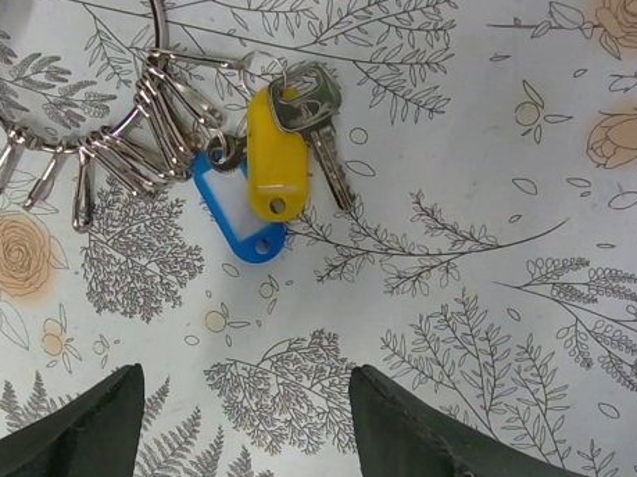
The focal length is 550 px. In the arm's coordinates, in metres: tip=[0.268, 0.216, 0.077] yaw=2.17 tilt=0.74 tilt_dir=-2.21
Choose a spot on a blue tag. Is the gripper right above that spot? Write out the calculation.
Blue tag: pixel (235, 222)
Spot straight below the gripper: (300, 324)
Error right in the picture ≈ -0.026 m
Error up in the picture ≈ 0.040 m
Picture right, in the arm's axes = (cos(yaw), sin(yaw)) = (cos(2.17), sin(2.17)) = (-0.564, 0.826)
Picture up, in the arm's axes = (-sin(yaw), cos(yaw)) = (-0.826, -0.564)
Move = error right · picture right + error up · picture up = -0.026 · (-0.564, 0.826) + 0.040 · (-0.826, -0.564) = (-0.018, -0.044) m
Target = tip + move = (0.268, 0.216) + (-0.018, -0.044) = (0.250, 0.172) m
Distance to move = √((-0.018)² + (-0.044)²) = 0.048 m
Lined up (within 0.02 m)? 0.048 ≥ 0.02, so no
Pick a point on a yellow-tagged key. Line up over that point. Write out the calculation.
Yellow-tagged key: pixel (274, 165)
Spot straight below the gripper: (300, 324)
Error right in the picture ≈ -0.009 m
Error up in the picture ≈ 0.061 m
Picture right, in the arm's axes = (cos(yaw), sin(yaw)) = (cos(2.17), sin(2.17)) = (-0.564, 0.826)
Picture up, in the arm's axes = (-sin(yaw), cos(yaw)) = (-0.826, -0.564)
Move = error right · picture right + error up · picture up = -0.009 · (-0.564, 0.826) + 0.061 · (-0.826, -0.564) = (-0.045, -0.042) m
Target = tip + move = (0.268, 0.216) + (-0.045, -0.042) = (0.223, 0.174) m
Distance to move = √((-0.045)² + (-0.042)²) = 0.062 m
Already lined up (within 0.02 m)? 0.062 ≥ 0.02, so no
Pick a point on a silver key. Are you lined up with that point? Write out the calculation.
Silver key: pixel (308, 106)
Spot straight below the gripper: (300, 324)
Error right in the picture ≈ 0.003 m
Error up in the picture ≈ 0.082 m
Picture right, in the arm's axes = (cos(yaw), sin(yaw)) = (cos(2.17), sin(2.17)) = (-0.564, 0.826)
Picture up, in the arm's axes = (-sin(yaw), cos(yaw)) = (-0.826, -0.564)
Move = error right · picture right + error up · picture up = 0.003 · (-0.564, 0.826) + 0.082 · (-0.826, -0.564) = (-0.069, -0.044) m
Target = tip + move = (0.268, 0.216) + (-0.069, -0.044) = (0.199, 0.172) m
Distance to move = √((-0.069)² + (-0.044)²) = 0.082 m
Lined up (within 0.02 m)? 0.082 ≥ 0.02, so no
